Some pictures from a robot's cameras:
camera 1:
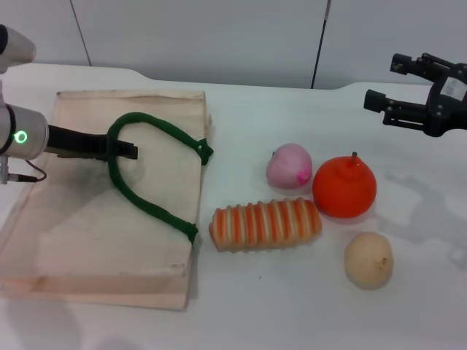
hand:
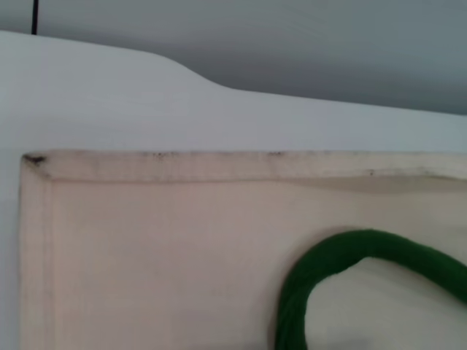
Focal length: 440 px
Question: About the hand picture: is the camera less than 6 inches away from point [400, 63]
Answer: no

